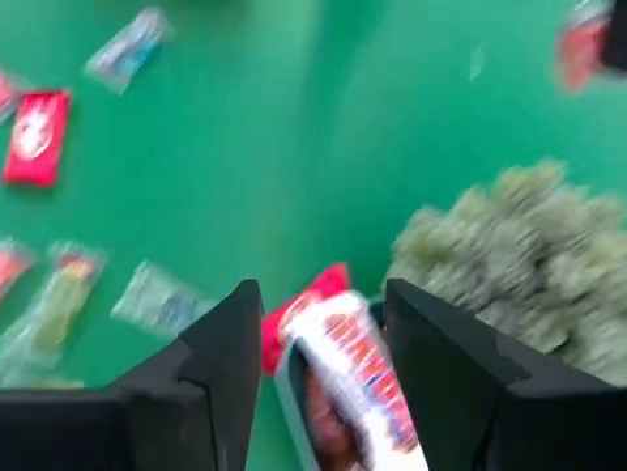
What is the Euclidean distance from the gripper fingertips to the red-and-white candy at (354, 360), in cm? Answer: 12.6 cm.
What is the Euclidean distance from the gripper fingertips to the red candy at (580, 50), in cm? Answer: 14.1 cm.
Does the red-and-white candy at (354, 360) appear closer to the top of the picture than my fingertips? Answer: No.
